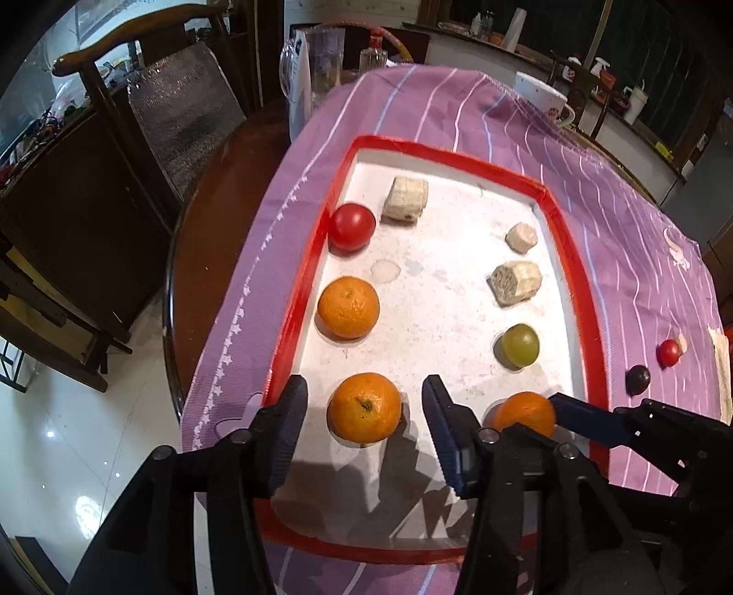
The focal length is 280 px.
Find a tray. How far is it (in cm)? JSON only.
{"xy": [378, 503], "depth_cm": 12.2}
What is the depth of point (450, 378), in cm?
15.8
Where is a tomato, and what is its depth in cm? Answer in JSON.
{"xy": [352, 224], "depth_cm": 17.5}
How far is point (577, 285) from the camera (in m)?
0.180
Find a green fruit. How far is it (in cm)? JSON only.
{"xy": [520, 343], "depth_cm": 15.0}
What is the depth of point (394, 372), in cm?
15.7
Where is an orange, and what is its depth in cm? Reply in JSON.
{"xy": [365, 408], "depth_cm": 11.9}
